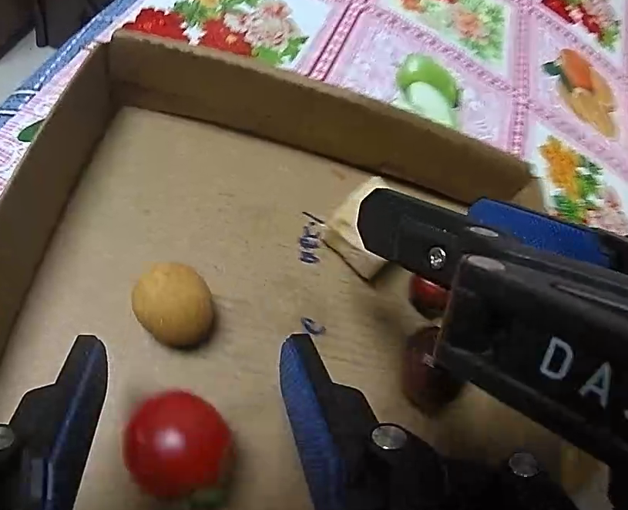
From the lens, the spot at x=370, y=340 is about 18.1 centimeters away.
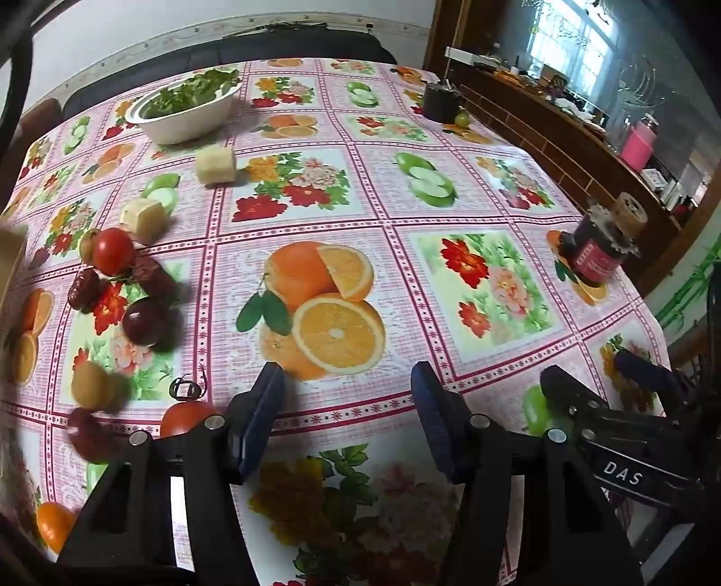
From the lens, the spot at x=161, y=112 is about 20.6 centimeters away.
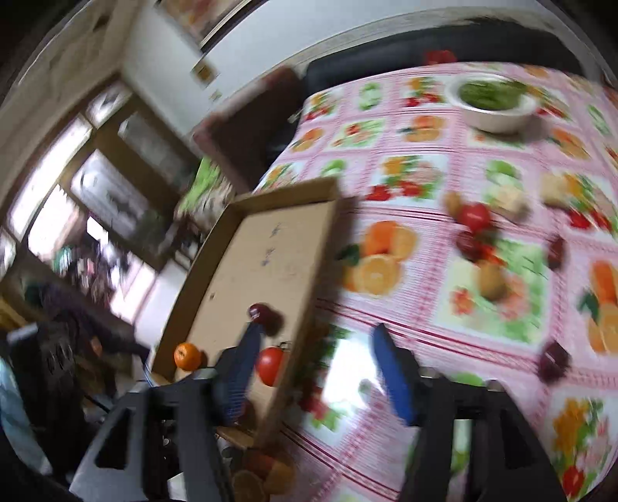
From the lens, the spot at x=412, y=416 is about 6.1 centimeters away.
